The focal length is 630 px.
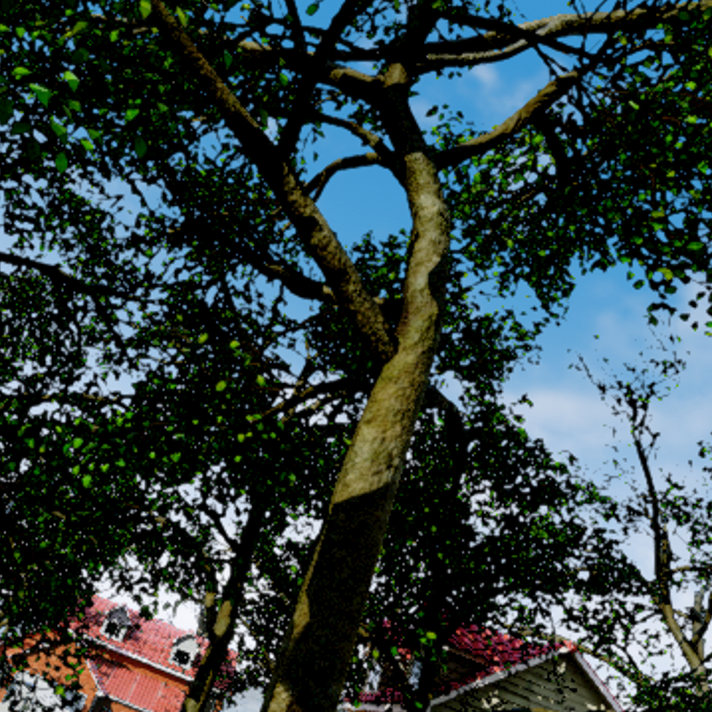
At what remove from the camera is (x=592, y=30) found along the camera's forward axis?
10958 millimetres

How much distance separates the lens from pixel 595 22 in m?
10.9

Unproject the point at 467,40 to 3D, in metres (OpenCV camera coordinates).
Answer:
(2.00, -5.87, 11.64)

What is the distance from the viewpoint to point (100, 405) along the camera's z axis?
10.4 meters

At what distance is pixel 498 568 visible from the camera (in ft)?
47.0

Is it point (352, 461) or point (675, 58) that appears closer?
point (352, 461)

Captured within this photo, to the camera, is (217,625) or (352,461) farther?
(217,625)

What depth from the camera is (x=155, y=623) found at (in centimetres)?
5626

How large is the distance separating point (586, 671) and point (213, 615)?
38.7ft

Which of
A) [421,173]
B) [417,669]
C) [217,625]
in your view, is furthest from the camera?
[417,669]

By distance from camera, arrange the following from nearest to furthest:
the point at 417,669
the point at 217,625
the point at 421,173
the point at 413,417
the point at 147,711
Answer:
the point at 413,417 → the point at 421,173 → the point at 217,625 → the point at 417,669 → the point at 147,711

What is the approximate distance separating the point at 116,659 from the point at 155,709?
208 inches

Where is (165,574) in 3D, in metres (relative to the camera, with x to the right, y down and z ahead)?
(-3.09, 3.45, 10.13)

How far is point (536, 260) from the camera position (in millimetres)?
12963

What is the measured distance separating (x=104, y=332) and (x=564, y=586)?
15.5 m

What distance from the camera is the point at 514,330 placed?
46.7 feet

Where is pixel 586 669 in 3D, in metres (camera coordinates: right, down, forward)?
(7.02, 9.67, 21.09)

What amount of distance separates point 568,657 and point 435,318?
59.0 ft

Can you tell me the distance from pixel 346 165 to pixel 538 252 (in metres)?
4.34

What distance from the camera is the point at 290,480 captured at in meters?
12.1

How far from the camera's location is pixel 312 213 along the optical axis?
7.42 meters

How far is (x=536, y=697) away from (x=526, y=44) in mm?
18606

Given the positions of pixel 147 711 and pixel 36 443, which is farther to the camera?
pixel 147 711
